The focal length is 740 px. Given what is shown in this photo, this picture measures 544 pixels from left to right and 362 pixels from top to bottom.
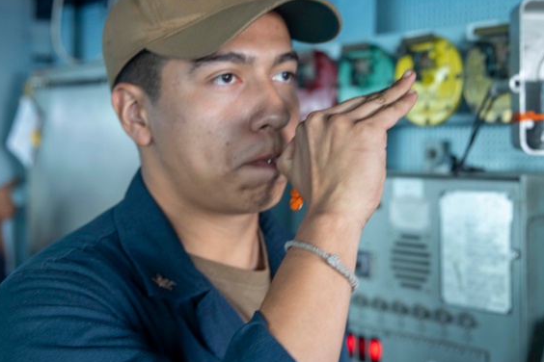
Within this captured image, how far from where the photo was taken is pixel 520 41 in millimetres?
1535

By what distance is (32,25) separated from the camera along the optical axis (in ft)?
12.7

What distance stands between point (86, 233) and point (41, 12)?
3220 mm

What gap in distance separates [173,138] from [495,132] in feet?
3.98

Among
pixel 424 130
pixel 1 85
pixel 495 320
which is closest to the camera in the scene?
pixel 495 320

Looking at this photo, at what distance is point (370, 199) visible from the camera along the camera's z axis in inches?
36.0

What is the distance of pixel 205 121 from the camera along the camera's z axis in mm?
1146

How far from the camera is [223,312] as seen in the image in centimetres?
115

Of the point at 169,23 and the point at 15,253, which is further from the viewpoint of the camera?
the point at 15,253

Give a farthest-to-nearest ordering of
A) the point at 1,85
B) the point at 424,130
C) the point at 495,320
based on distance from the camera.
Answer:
the point at 1,85 > the point at 424,130 > the point at 495,320

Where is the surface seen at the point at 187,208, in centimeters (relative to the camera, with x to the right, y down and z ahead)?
(-14, 4, 125)

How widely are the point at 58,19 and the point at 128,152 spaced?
104 cm

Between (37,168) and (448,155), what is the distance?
82.1 inches

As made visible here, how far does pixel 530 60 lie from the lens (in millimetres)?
1587

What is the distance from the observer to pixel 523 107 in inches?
60.8

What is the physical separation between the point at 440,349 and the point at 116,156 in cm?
168

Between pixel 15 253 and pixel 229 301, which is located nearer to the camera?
pixel 229 301

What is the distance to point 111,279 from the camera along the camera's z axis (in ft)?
3.55

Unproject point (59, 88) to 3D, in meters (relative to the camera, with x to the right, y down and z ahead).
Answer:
(-0.96, -0.42, 3.41)

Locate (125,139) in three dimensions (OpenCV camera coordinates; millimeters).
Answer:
(-574, -167, 2971)

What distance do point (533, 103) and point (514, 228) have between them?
29 centimetres

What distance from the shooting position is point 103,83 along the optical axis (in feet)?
10.2

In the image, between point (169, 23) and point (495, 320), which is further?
point (495, 320)
